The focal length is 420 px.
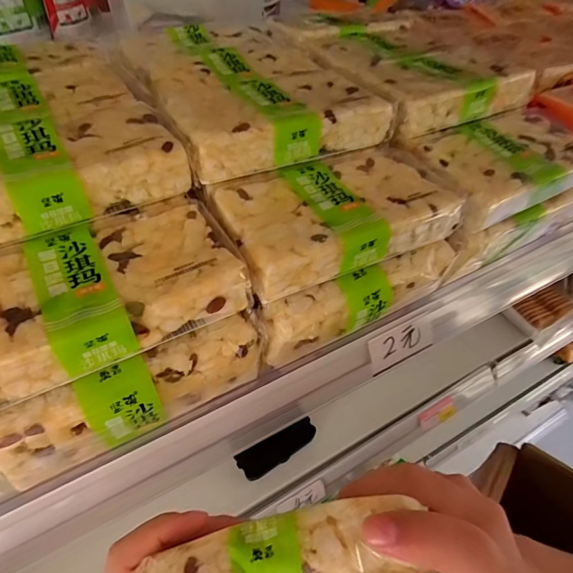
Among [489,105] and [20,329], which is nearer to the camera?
[20,329]

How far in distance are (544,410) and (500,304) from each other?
108.9 centimetres

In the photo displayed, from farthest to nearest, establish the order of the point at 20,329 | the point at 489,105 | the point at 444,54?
the point at 444,54 → the point at 489,105 → the point at 20,329

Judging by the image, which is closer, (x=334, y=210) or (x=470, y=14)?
(x=334, y=210)

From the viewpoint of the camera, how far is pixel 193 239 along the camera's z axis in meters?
0.242

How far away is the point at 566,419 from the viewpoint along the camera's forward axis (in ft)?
5.040

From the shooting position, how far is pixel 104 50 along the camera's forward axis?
36.9cm

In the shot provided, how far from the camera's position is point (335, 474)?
55.6cm

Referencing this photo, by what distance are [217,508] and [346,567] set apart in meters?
0.380

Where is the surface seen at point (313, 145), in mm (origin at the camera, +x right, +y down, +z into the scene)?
(19, -98, 287)

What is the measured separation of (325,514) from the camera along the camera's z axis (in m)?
0.197

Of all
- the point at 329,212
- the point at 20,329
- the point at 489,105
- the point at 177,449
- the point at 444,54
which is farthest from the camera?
the point at 177,449

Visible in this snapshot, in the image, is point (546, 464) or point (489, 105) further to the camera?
point (546, 464)

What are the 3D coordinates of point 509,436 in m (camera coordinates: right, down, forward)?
(0.853, 0.575, 1.588)

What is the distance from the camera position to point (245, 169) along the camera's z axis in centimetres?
27.5

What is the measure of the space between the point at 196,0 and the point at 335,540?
0.704m

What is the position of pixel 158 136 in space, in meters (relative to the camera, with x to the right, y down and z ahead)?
(-0.077, -0.091, 0.252)

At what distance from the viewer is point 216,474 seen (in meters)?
0.520

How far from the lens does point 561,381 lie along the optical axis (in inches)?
57.93

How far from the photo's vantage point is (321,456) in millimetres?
561

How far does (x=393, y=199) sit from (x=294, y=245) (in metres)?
0.084

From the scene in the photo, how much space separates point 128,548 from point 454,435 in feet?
3.111

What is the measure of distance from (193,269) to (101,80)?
0.202m
